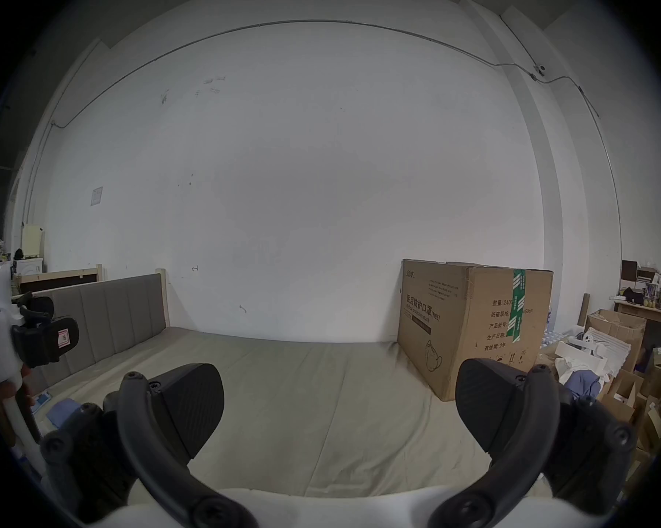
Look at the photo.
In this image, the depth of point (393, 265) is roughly 116 cm.
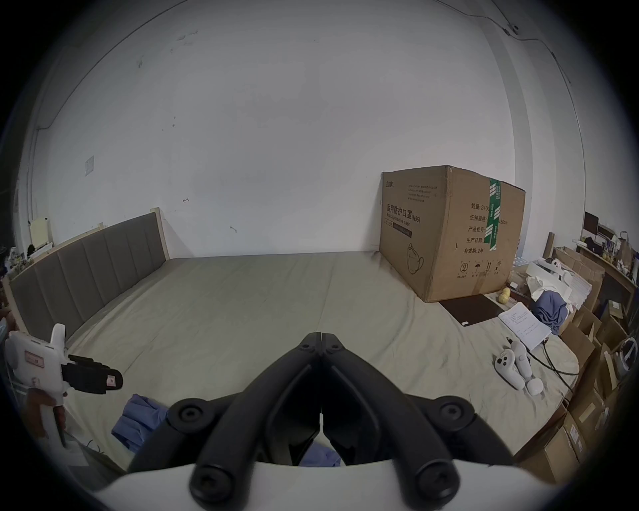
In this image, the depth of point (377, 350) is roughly 44 cm.
